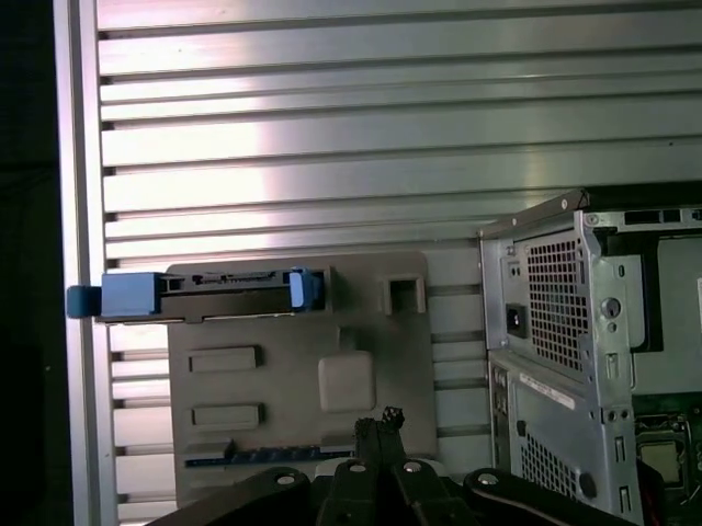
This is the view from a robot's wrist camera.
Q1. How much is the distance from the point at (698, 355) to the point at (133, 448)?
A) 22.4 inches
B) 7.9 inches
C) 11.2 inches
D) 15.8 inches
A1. D)

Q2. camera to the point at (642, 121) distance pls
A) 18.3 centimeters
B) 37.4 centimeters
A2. B)

